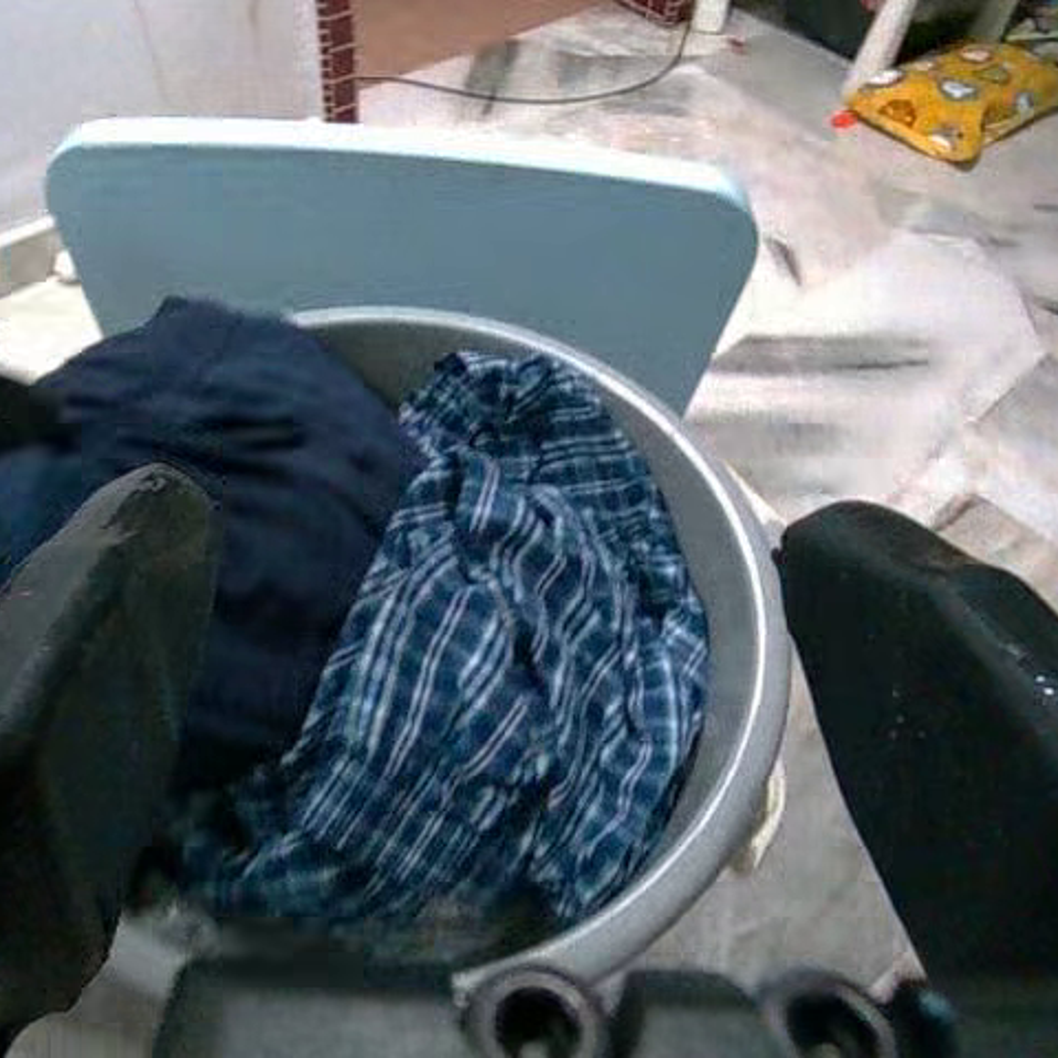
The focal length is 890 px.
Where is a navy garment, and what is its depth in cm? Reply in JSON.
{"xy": [221, 395], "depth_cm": 39.7}
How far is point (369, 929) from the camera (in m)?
0.350
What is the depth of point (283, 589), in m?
0.343
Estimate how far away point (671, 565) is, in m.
0.417
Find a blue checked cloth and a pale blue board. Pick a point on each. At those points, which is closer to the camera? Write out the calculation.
Blue checked cloth: pixel (490, 754), depth ≈ 34.3 cm
Pale blue board: pixel (613, 252), depth ≈ 48.5 cm
Comparison: 34.3 < 48.5
Answer: blue checked cloth
